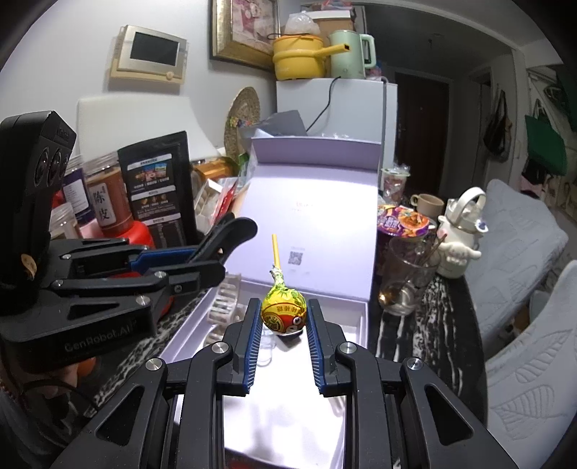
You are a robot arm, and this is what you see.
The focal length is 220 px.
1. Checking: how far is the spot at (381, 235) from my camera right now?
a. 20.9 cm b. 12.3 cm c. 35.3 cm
c.
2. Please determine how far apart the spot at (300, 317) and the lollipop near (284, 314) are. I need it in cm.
0.9 cm
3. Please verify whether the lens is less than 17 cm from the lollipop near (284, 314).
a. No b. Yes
b.
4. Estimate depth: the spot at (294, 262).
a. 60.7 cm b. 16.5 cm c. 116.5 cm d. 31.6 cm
d.
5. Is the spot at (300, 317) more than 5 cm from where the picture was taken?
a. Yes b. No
a.
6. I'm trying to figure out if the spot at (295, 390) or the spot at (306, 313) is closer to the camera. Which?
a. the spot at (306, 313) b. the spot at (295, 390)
a.
